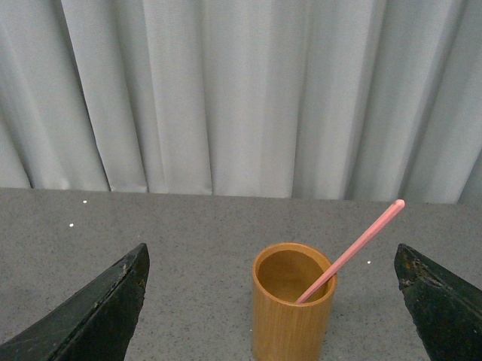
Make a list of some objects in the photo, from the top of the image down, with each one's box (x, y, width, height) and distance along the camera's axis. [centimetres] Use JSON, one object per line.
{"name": "gray curtain", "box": [0, 0, 482, 204], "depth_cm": 54.1}
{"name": "brown cup", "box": [252, 243, 85, 118], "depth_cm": 27.8}

